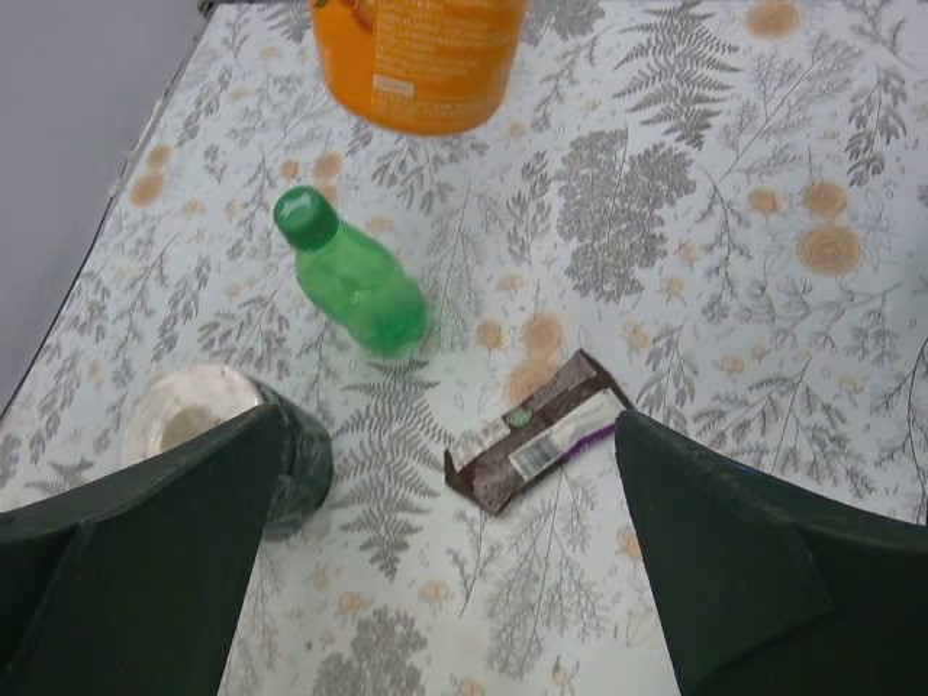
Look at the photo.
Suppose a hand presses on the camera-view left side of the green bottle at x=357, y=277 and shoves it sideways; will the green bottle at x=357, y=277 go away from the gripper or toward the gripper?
toward the gripper
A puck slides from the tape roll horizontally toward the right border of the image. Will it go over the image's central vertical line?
yes
